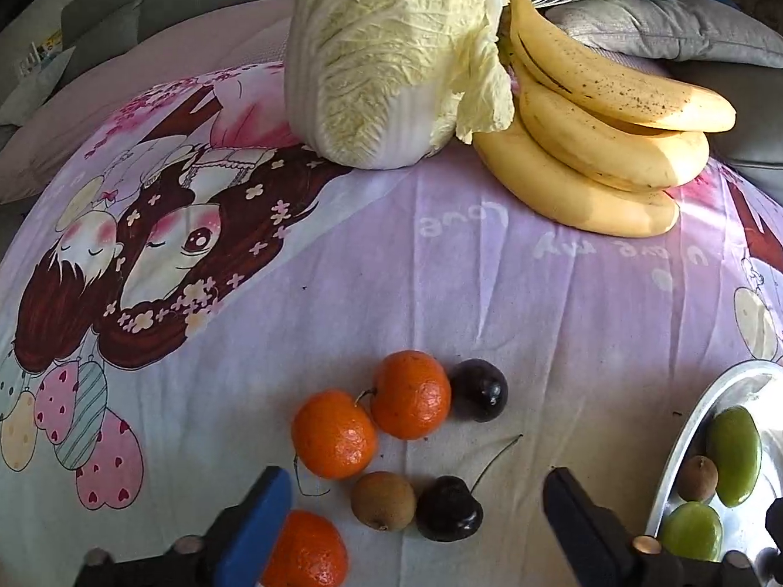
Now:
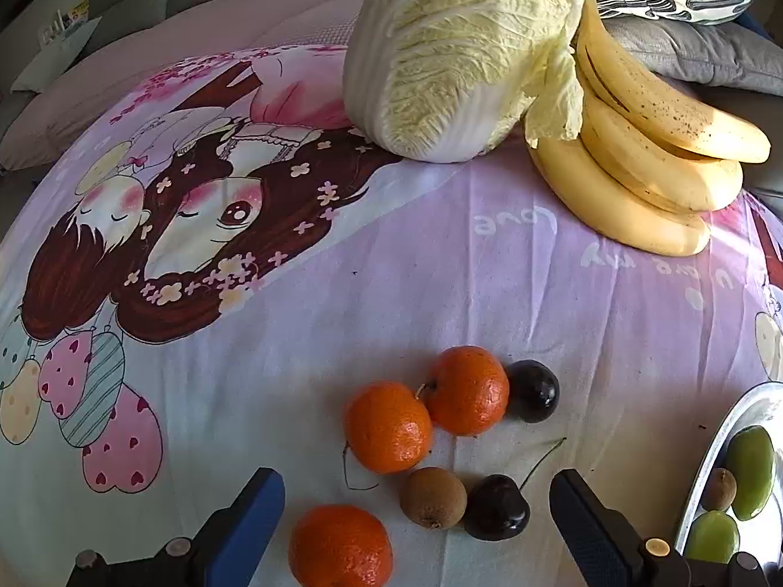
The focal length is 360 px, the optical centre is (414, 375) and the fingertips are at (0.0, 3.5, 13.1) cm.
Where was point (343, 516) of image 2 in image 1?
[293, 520]
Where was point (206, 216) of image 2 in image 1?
[171, 245]
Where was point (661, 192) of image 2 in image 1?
[613, 171]
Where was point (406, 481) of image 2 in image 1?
[355, 485]
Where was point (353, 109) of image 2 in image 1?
[297, 128]
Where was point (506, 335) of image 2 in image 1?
[453, 335]
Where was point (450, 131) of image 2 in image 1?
[387, 138]
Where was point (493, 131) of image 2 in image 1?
[432, 132]
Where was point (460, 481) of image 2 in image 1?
[408, 484]
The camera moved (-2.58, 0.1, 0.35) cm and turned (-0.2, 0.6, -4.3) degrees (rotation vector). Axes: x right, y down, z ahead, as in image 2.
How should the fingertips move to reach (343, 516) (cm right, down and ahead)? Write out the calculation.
Same point in image 1: (293, 520)
Lens distortion: too large to triangulate
Depth: about 12.3 cm
Right of the camera: about -2.6 cm
Down from the camera: about 5.2 cm
Offset = (right, down, depth) - fingertips = (-2.6, 5.2, 12.3) - (0.0, 3.5, 13.1) = (-2.6, 1.7, -0.8) cm
If I closed now, would that point be between the fingertips? maybe
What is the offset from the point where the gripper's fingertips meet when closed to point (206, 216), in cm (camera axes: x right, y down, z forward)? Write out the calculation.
Same point in image 1: (171, 245)
Lens distortion: too large to triangulate
Depth: about 18.6 cm
Right of the camera: about -13.4 cm
Down from the camera: about -10.2 cm
Offset = (right, down, depth) - fingertips = (-13.4, -10.2, 18.6) - (0.0, 3.5, 13.1) = (-13.4, -13.7, 5.5) cm
If I closed now, would that point be between the fingertips? no
